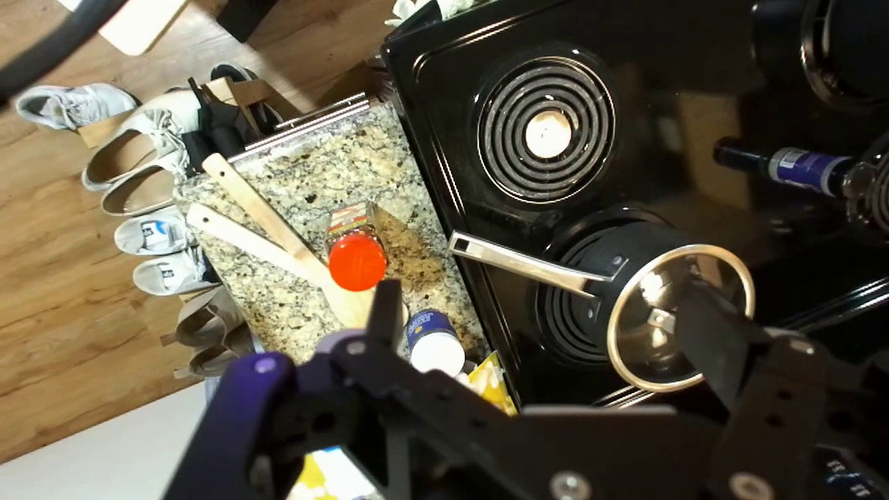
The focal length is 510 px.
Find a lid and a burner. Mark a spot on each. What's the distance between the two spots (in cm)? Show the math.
Lid: at (356, 259), depth ≈ 49.7 cm
Burner: at (547, 112), depth ≈ 56.9 cm
Offset in the image plane ≈ 25.8 cm
Depth offset = 56.9 - 49.7 = 7.2 cm
Straight-line distance = √(offset in the image plane² + depth offset²) = √(25.8² + 7.2²) = 26.8 cm
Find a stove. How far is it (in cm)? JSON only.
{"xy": [572, 99], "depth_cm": 57.0}
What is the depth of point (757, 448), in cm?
7.7
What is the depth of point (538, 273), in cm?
51.4
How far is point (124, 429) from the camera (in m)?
1.476
